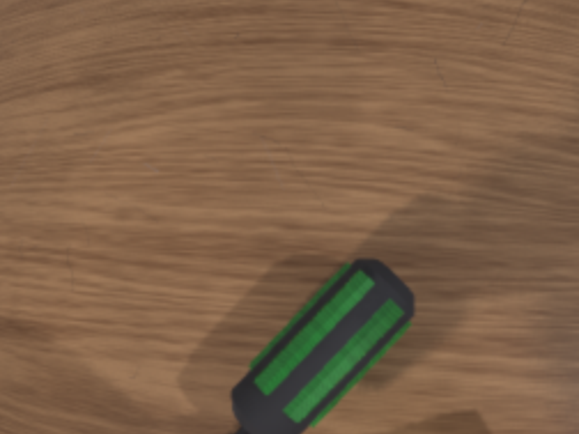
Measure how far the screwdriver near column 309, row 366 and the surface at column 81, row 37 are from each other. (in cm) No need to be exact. About 16 cm, straight-line.
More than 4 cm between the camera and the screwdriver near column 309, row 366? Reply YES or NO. YES.
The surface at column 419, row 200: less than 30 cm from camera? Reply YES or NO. YES.
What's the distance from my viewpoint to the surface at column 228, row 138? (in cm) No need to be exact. 13 cm or so.
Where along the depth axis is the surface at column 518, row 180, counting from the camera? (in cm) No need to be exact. The camera is 11 cm from the surface at column 518, row 180.
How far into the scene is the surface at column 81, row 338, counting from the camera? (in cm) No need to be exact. Depth: 13 cm.
